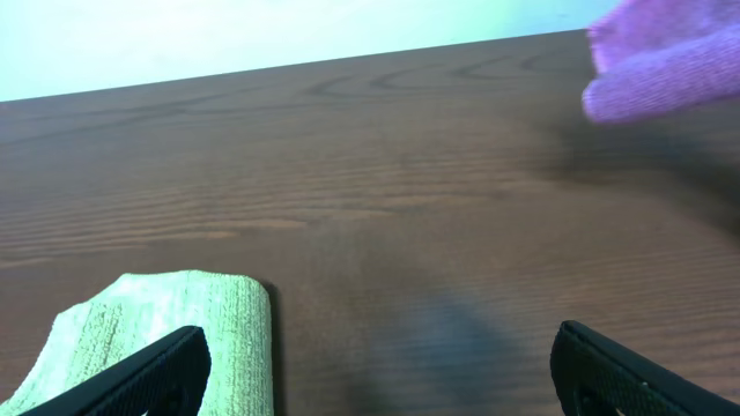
How far ahead of the fingertips is the cloth at pixel (150, 304), measured along the gripper's pointing direction?
=> Around 4.4 inches.
left or right of the jaws: the cloth at pixel (150, 304)
=> Left.
